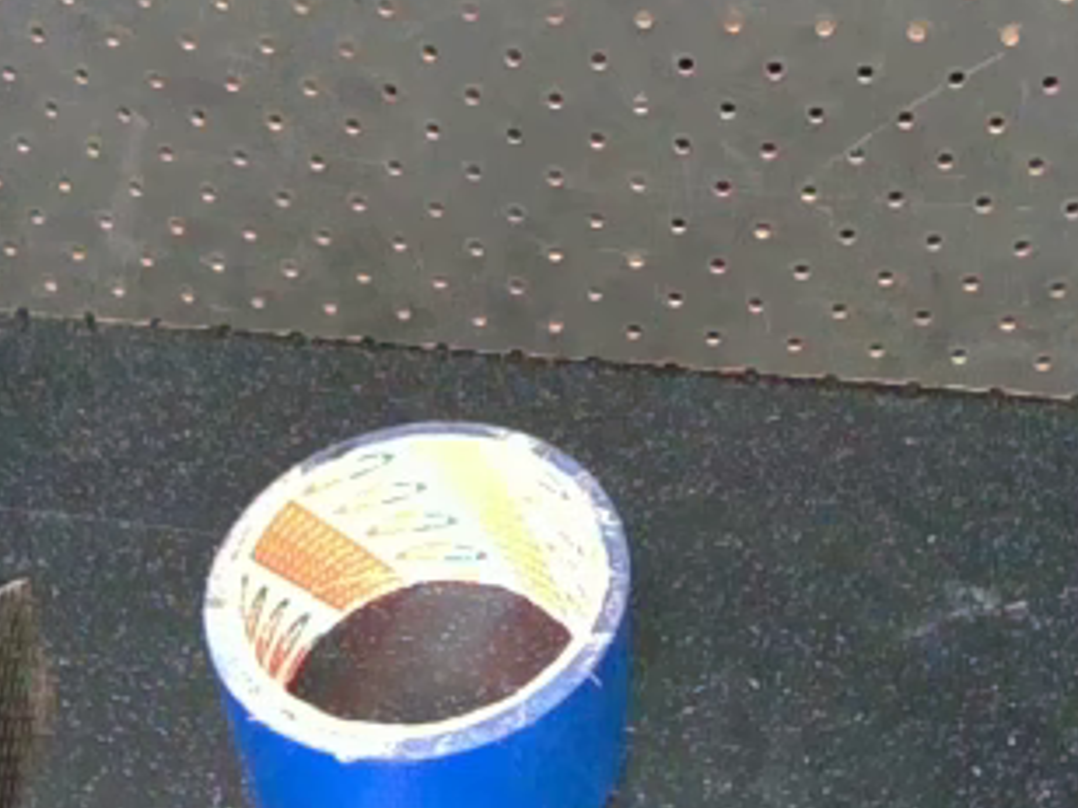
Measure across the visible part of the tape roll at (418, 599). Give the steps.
True size: about 8.3 cm
Opposite edges: (208, 641), (624, 641)
Size in pixels = 624 - 208 = 416 px
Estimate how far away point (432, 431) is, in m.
0.276
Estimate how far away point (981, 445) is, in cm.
34.5
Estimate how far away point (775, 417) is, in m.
0.357
